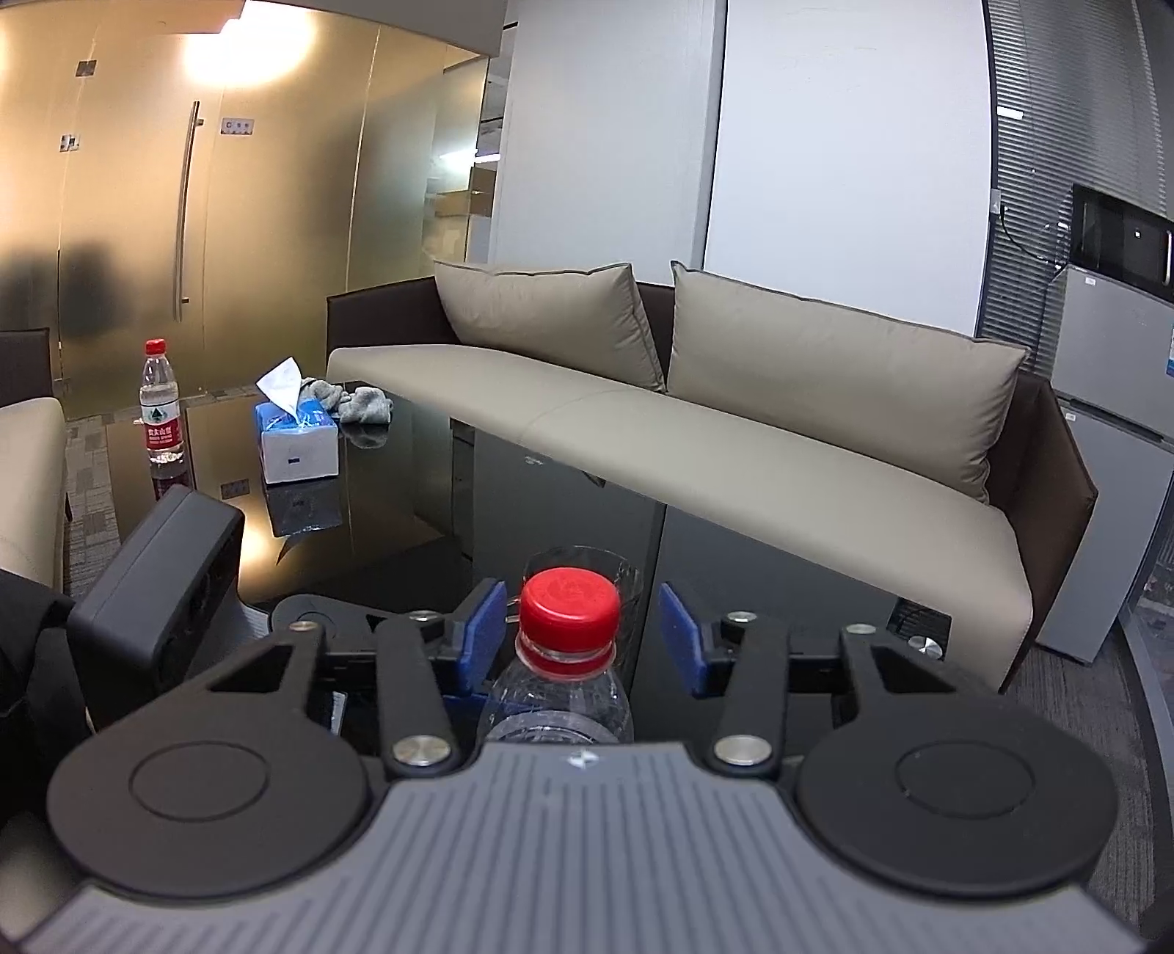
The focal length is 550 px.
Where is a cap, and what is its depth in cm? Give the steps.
Pixel: (569, 607)
Endpoints: (519, 606), (619, 614)
Size in pixels = √((619 − 519)² + (614 − 606)²) = 100 px
Physical size ≈ 2.6 cm
Distance from the camera = focal length × physical size / size in pixels = 550 × 2.6 / 100 = 14.3 cm
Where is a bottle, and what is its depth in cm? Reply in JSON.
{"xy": [161, 392], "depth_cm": 61.7}
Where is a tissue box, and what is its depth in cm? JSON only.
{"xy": [299, 448], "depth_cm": 64.1}
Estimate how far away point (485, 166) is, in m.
3.637
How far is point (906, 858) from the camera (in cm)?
3.7
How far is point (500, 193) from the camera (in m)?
2.256
